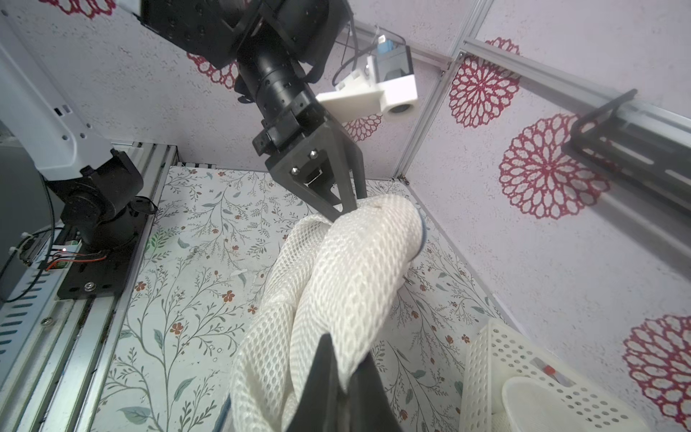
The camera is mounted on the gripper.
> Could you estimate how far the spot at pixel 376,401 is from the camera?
6.3 centimetres, roughly.
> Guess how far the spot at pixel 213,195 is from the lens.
Estimated at 56.5 centimetres.
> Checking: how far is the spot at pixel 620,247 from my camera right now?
43.5 centimetres.
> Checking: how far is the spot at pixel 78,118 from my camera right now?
Around 27.3 centimetres.
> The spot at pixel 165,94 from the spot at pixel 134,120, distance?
approx 10.1 centimetres
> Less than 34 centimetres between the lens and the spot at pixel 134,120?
No.
